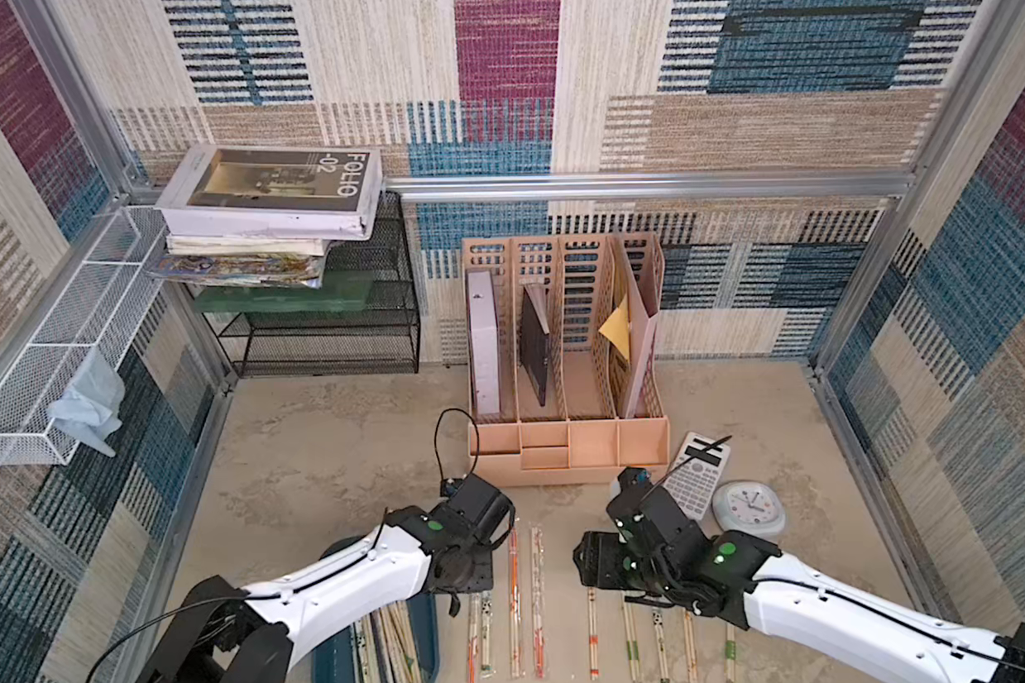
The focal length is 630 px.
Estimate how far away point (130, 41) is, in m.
0.81
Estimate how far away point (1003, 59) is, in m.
0.82
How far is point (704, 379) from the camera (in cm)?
122.5
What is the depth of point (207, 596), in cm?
46.8
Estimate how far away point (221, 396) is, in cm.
126.7
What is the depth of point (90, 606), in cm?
86.4
